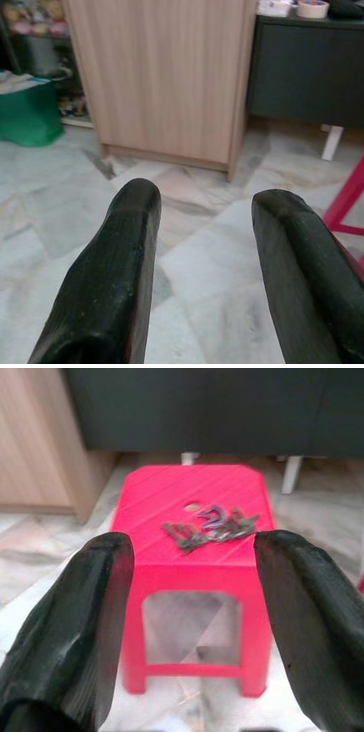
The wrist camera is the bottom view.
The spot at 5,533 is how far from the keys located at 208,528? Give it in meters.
They're about 0.986 m apart.
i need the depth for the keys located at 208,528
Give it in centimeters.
Estimated at 44.5 cm.
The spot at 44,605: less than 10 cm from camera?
Yes
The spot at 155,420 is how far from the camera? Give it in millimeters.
That's 975 mm.
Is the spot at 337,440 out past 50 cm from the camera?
Yes
